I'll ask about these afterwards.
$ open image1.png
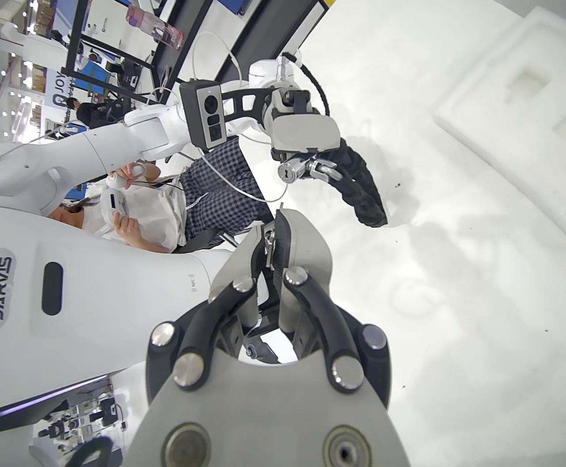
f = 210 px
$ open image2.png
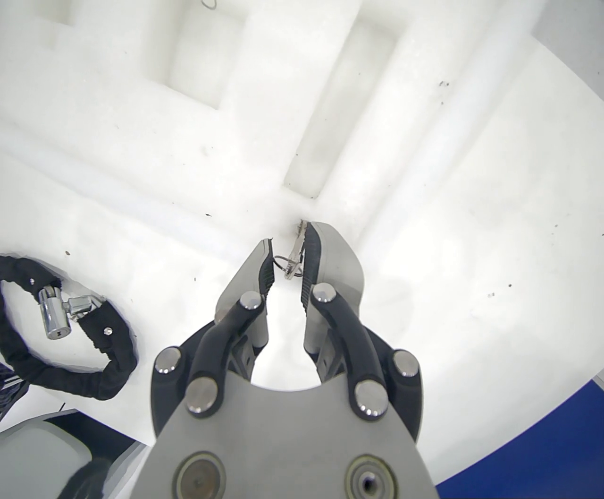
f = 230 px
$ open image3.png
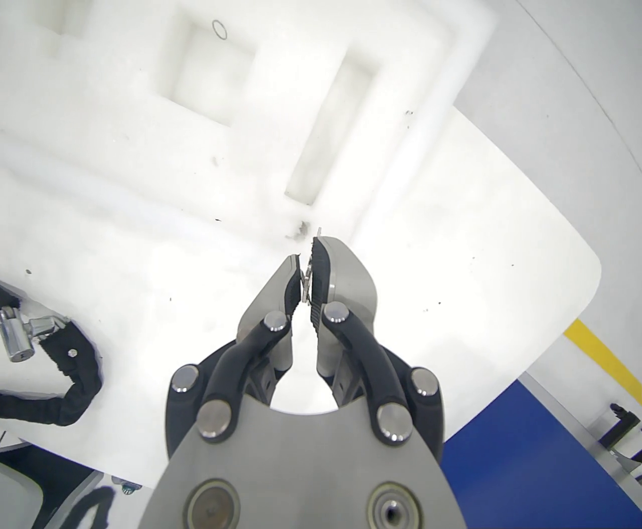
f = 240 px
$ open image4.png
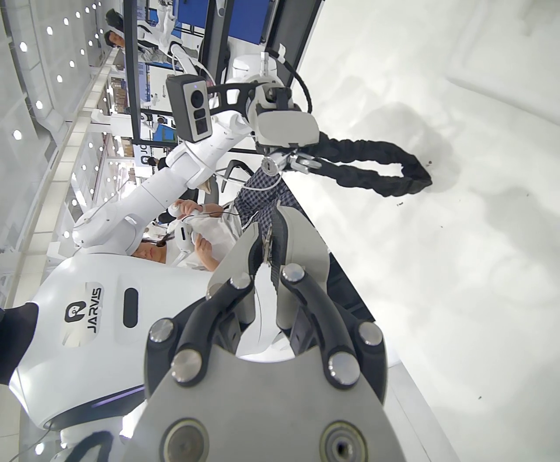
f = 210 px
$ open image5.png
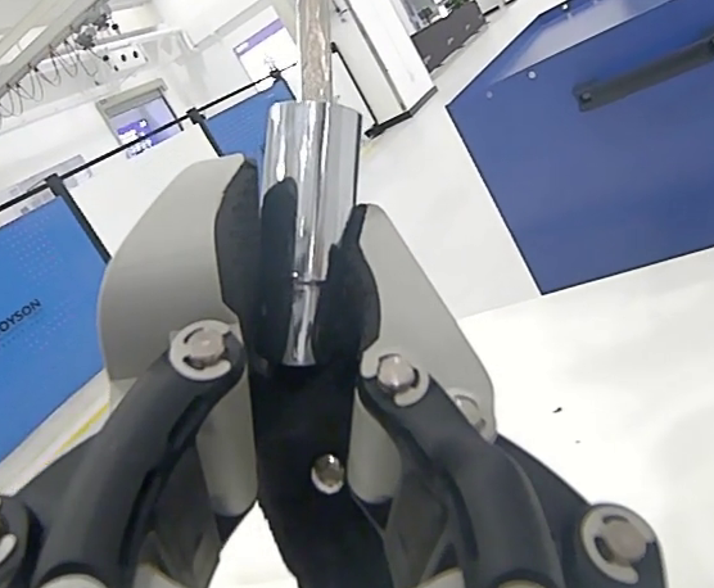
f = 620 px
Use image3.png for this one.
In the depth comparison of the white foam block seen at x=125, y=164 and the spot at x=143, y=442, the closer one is the white foam block seen at x=125, y=164.
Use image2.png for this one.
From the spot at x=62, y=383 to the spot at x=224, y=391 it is 0.36 m.
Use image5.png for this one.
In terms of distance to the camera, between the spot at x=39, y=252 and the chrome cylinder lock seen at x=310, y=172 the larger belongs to the spot at x=39, y=252.
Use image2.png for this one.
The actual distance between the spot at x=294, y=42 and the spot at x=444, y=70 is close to 0.09 m.
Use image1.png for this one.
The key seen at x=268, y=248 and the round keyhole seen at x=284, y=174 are 0.09 m apart.
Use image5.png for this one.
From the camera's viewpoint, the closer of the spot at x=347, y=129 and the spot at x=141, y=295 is the spot at x=141, y=295.
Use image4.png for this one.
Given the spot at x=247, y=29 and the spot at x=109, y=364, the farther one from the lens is the spot at x=247, y=29.
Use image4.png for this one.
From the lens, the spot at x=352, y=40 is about 0.44 m away.
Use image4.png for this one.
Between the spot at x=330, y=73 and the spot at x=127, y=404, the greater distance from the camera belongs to the spot at x=330, y=73.
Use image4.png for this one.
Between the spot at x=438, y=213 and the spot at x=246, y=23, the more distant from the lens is the spot at x=246, y=23.
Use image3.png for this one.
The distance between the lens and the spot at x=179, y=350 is 0.24 m.
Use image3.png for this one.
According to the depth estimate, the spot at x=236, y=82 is 0.15 m from the camera.
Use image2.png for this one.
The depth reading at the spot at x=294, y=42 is 0.13 m.
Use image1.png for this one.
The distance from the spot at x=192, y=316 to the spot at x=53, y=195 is 0.43 m.
